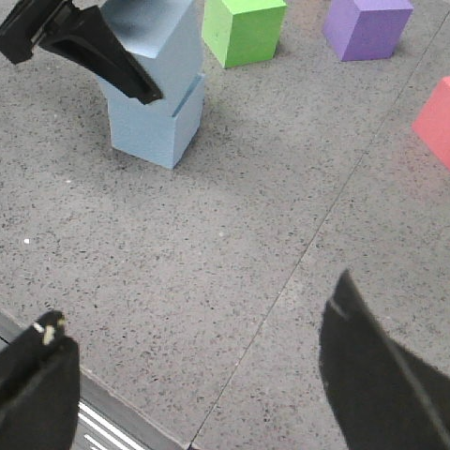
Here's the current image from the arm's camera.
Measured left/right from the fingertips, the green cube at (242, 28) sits 1.9 inches right.
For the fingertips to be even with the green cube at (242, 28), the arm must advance 15.5 inches.
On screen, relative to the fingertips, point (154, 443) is lower.
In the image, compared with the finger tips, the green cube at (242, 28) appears higher.
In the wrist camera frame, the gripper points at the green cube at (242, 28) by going up.
